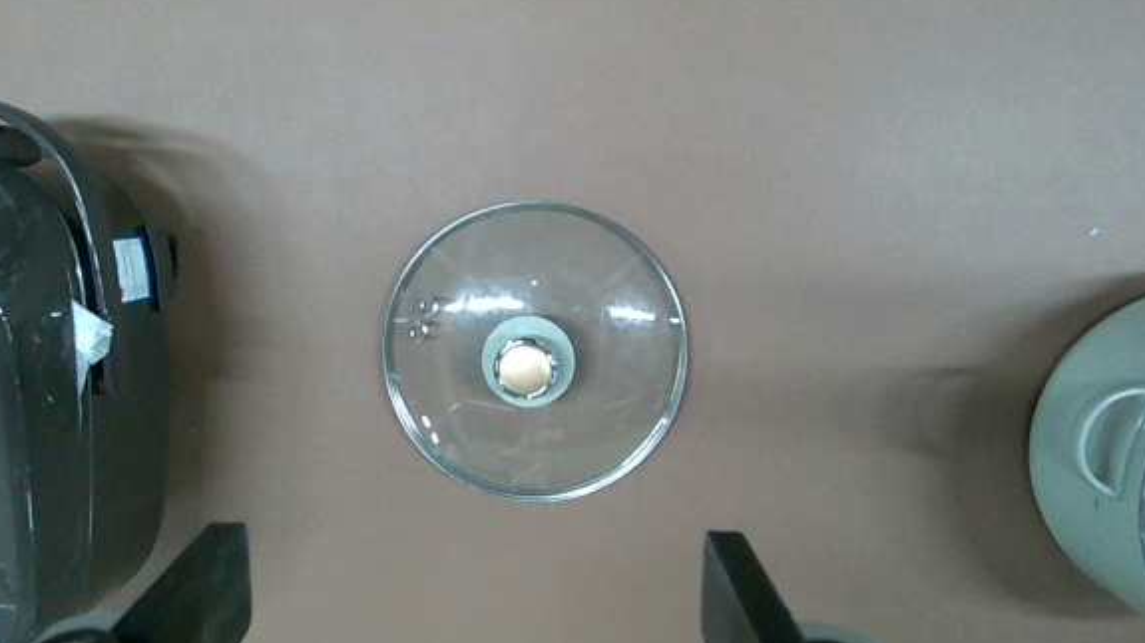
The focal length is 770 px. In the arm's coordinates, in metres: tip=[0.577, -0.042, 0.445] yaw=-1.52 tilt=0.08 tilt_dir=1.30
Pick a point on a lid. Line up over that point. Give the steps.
Lid: pixel (534, 343)
Going straight down, the gripper lands at: (554, 328)
Error right in the image ≈ -0.014 m
Error up in the image ≈ -0.008 m
Image right, in the arm's axes = (cos(yaw), sin(yaw)) = (cos(-1.52), sin(-1.52)) = (0.051, -0.999)
Image up, in the arm's axes = (-sin(yaw), cos(yaw)) = (0.999, 0.051)
Move = error right * image right + error up * image up = -0.014 * (0.051, -0.999) + (-0.008) * (0.999, 0.051) = (-0.009, 0.014) m
Goal = tip + move = (0.577, -0.042) + (-0.009, 0.014) = (0.568, -0.028) m
Length of the move = sqrt((-0.009)^2 + 0.014^2) = 0.017 m
Already lined up (within 0.02 m)? 0.017 < 0.02, so yes
